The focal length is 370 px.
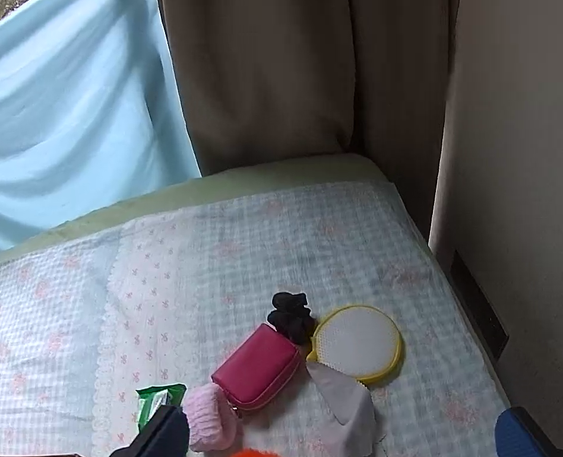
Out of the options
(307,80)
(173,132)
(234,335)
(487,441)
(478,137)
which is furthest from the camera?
(173,132)

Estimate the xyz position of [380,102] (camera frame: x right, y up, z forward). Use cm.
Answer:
(19.9, 27.7, 73.2)

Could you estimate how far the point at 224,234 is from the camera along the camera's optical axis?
64.5cm

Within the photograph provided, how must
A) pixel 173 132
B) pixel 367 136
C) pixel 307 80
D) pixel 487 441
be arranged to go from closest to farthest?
pixel 487 441
pixel 307 80
pixel 367 136
pixel 173 132

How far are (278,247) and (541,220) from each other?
422mm

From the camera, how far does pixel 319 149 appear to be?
816 mm

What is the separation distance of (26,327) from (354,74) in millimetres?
828

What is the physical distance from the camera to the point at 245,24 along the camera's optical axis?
24.60 inches

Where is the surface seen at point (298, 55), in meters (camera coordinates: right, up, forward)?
(0.020, 0.341, 0.656)

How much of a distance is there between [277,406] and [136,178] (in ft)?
2.869

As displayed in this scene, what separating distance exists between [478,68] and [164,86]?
74.9cm

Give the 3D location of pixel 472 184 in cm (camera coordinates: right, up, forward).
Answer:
(37.1, 10.3, 65.5)

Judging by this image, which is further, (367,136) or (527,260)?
(367,136)

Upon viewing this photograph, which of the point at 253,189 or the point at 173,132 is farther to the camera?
the point at 173,132

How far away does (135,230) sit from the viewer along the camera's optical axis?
0.710m

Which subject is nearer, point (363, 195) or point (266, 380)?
point (266, 380)

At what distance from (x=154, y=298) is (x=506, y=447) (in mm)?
556

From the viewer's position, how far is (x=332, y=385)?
38.2 cm

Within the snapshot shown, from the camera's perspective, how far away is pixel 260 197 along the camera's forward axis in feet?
2.316

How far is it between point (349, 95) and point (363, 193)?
22.5 centimetres

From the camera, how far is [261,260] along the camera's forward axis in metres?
0.578

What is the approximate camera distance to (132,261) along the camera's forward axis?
0.644 m

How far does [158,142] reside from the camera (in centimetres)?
99.6
